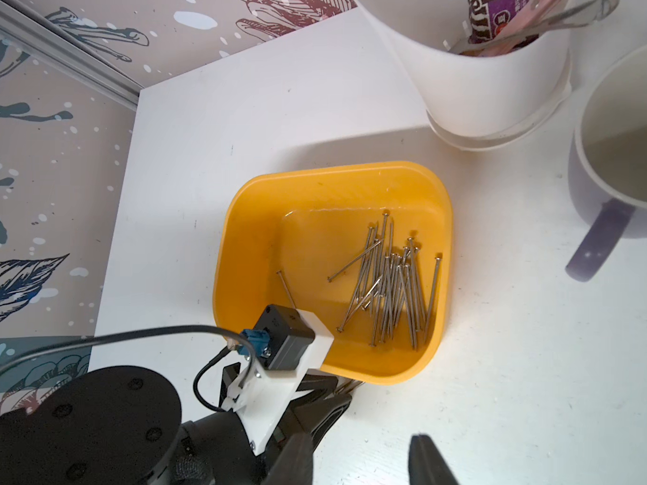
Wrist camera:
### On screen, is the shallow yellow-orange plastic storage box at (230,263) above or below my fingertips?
above

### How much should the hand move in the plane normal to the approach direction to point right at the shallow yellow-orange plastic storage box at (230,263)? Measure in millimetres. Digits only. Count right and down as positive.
(-140, 61)

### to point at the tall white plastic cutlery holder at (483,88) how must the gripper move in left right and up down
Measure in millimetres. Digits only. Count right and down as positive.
(76, -94)

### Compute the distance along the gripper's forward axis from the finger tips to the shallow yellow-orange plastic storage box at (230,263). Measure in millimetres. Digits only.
247

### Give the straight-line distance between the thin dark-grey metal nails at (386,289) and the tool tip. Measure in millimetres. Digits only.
218

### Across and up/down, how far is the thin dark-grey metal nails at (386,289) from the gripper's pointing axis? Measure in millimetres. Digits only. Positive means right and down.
(26, 66)

